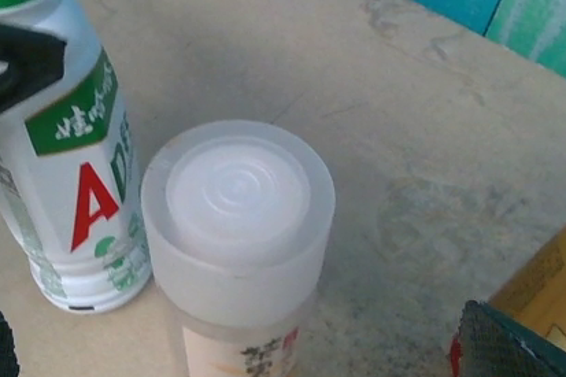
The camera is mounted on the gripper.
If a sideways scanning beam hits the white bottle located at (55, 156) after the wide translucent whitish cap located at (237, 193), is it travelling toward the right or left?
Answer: left
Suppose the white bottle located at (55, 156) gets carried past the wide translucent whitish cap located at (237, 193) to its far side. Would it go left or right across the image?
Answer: right
